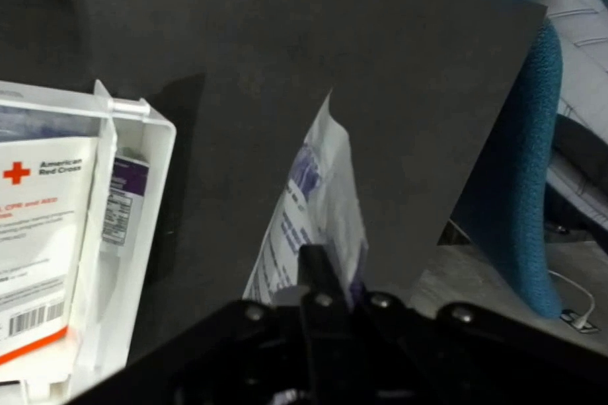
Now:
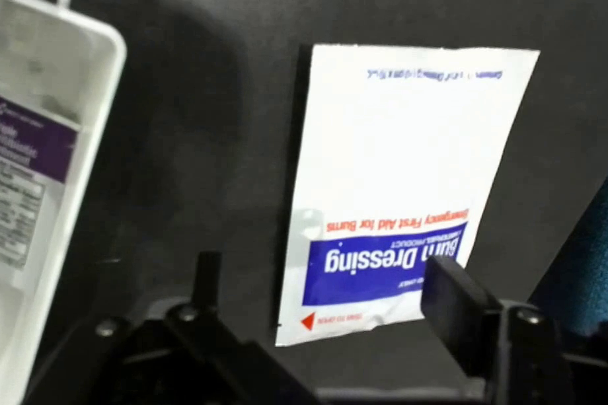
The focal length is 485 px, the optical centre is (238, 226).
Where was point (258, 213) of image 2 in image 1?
[253, 191]
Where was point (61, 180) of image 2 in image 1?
[141, 194]
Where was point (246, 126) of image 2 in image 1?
[239, 141]
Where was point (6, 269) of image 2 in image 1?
[113, 247]
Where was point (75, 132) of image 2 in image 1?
[147, 168]
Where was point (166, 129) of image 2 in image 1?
[191, 152]
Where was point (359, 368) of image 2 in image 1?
hidden
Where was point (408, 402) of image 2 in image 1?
on the gripper
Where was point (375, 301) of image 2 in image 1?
hidden
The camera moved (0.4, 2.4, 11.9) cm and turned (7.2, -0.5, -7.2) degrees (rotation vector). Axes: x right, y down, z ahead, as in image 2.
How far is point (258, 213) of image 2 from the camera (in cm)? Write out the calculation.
In image 1: (253, 191)
Lens distortion: small
Without the rotation = (253, 191) rotated by (-7.2, 0.5, 7.2) degrees = (258, 254)
Shift in y = 254 − 213 = 41 px
Pixels from centre = 254 − 226 = 28 px
Depth = (focal length × move down − pixels from centre × move ahead) ÷ shift = (485 × 2.4 − 28 × 11.9) ÷ 41 = (1164 − 333.2) ÷ 41 = 830.8 ÷ 41 = 20.3 cm
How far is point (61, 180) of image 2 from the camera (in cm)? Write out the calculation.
In image 1: (141, 194)
Lens distortion: small
Without the rotation = (141, 194) rotated by (-7.2, 0.5, 7.2) degrees = (147, 243)
Shift in x = 147 − 61 = 86 px
Pixels from centre = 147 − 238 = -91 px
Depth = (focal length × move right − pixels from centre × move ahead) ÷ shift = (485 × 0.4 − (-91) × 11.9) ÷ 86 = (194 − (-1082.9)) ÷ 86 = 1276.9 ÷ 86 = 14.8 cm
